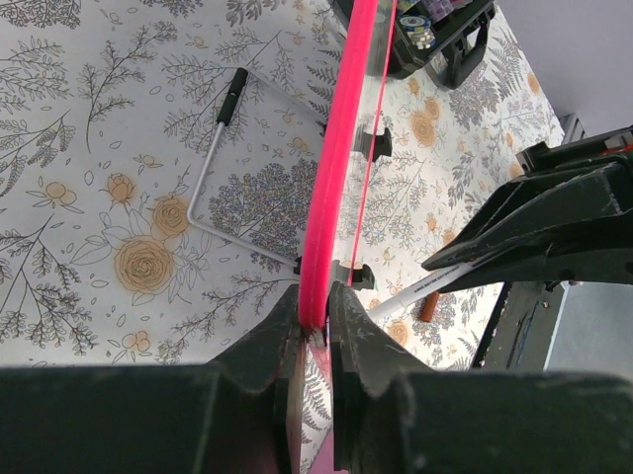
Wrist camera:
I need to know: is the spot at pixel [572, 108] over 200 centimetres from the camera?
No.
